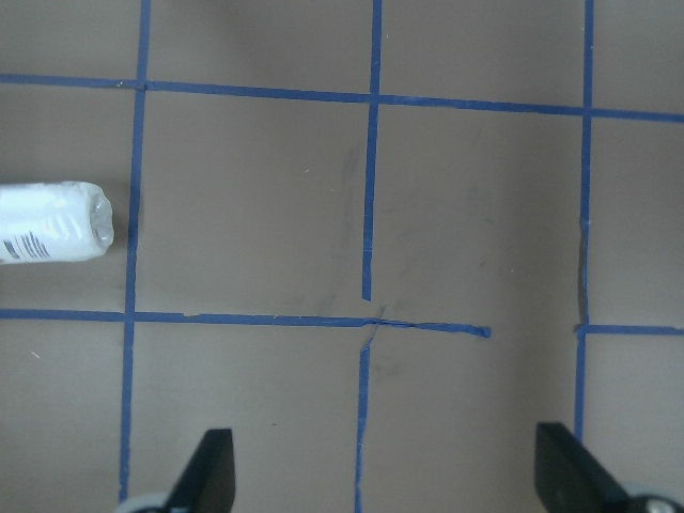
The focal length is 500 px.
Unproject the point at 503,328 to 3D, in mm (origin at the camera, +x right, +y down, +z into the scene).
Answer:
(173, 76, 537)

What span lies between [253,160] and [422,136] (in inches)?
7.14

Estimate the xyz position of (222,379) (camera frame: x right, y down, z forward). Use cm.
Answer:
(-12.6, 12.7, 51.8)

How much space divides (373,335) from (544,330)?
0.187 meters

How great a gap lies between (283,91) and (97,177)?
212 millimetres

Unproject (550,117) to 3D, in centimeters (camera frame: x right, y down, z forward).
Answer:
(22.6, -15.4, 54.0)

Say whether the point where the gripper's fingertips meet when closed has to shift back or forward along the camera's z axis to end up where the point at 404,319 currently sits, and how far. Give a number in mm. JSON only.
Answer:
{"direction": "forward", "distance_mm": 370}

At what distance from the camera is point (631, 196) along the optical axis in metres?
0.546

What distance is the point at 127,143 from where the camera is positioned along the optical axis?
0.513 metres

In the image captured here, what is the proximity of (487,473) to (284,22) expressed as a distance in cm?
52.8

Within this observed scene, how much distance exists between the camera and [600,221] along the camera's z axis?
0.543m

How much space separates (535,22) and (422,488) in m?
0.519

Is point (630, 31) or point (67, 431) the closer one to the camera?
point (67, 431)

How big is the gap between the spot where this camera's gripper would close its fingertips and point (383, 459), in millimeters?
400

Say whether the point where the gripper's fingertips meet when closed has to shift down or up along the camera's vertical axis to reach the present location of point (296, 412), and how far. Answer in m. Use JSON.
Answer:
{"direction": "down", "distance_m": 0.104}

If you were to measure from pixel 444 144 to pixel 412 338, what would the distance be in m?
0.210

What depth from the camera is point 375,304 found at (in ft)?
1.733

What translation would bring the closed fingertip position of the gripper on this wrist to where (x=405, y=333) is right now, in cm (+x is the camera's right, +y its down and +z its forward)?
(5.4, 2.3, 37.0)

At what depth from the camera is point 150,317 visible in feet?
1.685

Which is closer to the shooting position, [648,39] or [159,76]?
[159,76]

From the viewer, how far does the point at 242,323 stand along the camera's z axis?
0.519m

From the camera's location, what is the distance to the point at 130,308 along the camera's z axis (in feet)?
1.682

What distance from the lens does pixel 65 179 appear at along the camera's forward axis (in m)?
0.510

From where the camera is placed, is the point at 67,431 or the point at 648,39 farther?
the point at 648,39

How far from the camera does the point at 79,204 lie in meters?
0.460
